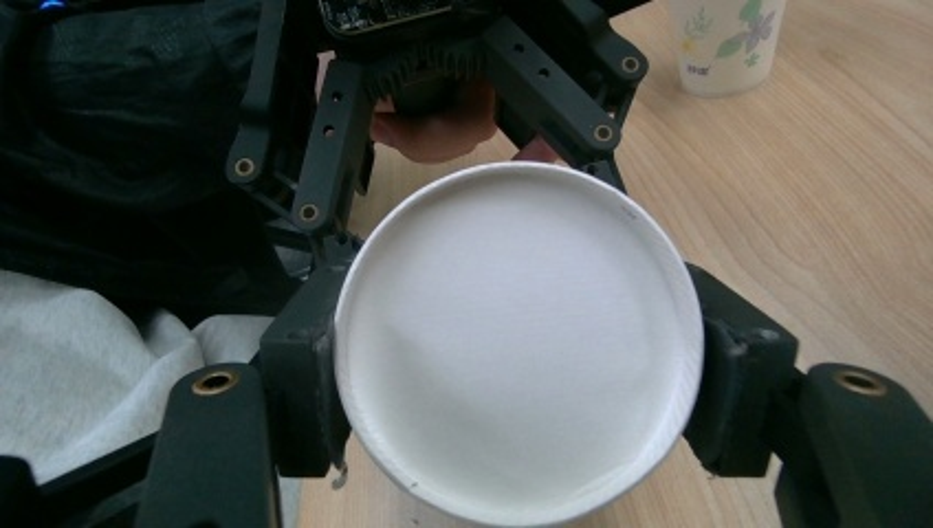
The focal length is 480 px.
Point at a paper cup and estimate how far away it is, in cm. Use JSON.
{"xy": [520, 328], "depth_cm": 7.5}
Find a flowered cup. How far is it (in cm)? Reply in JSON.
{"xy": [725, 27], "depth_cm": 26.9}
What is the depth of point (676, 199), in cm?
26.6
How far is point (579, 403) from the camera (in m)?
0.074
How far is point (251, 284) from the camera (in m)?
0.390
